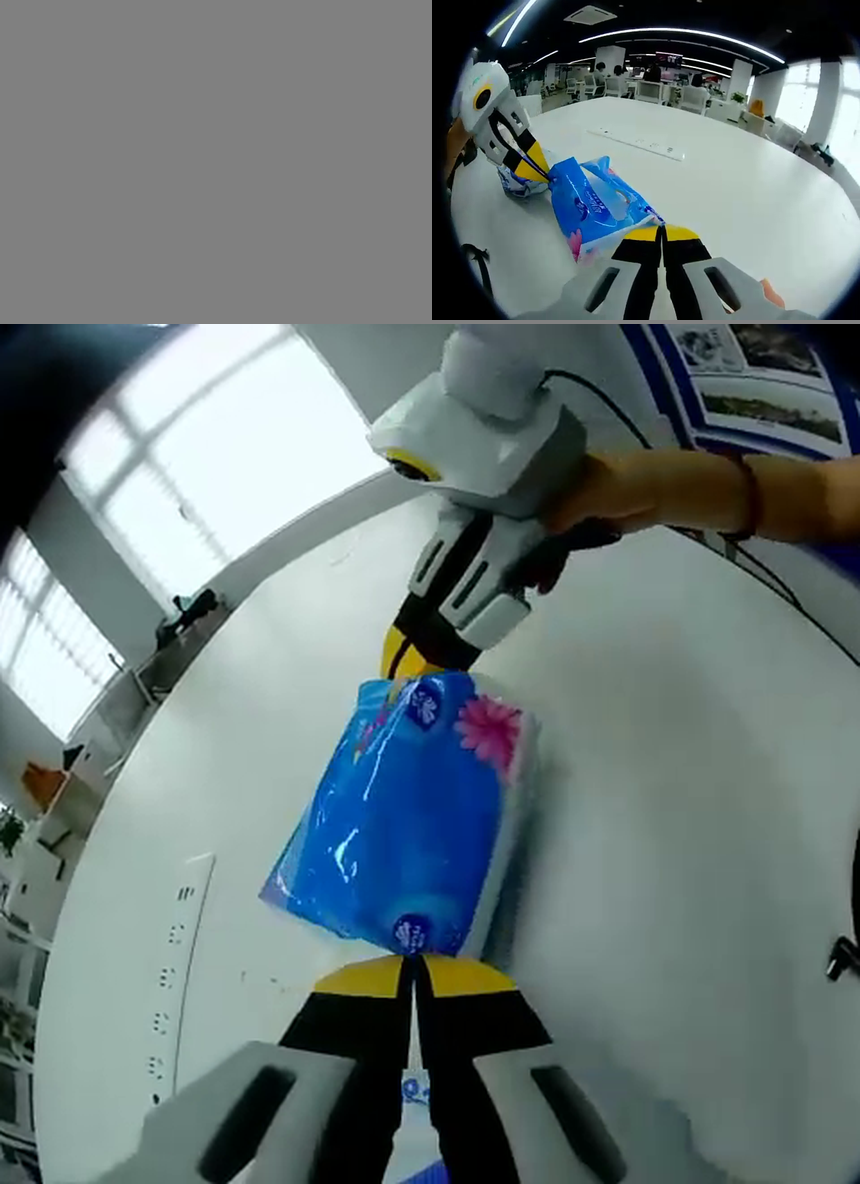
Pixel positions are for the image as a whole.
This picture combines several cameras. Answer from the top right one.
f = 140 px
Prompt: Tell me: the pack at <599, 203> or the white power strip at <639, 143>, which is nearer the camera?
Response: the pack

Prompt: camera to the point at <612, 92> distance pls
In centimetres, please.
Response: around 262 centimetres

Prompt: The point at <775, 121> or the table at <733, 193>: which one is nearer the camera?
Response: the table at <733, 193>

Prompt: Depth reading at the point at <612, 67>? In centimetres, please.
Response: around 412 centimetres

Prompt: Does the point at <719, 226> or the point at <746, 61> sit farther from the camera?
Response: the point at <746, 61>

